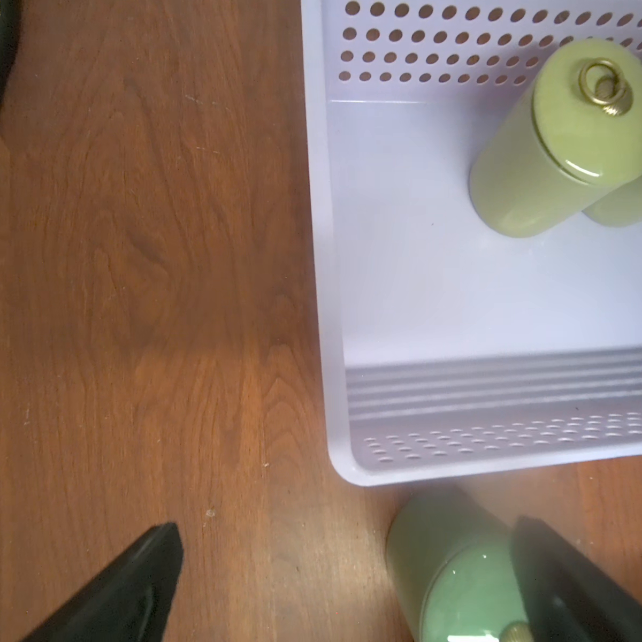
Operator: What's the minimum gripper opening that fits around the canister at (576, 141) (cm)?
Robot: Maybe 7.3 centimetres.
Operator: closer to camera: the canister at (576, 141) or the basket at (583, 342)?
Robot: The closer one is the canister.
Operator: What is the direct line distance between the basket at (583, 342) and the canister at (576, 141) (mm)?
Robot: Somewhere around 146 millimetres.
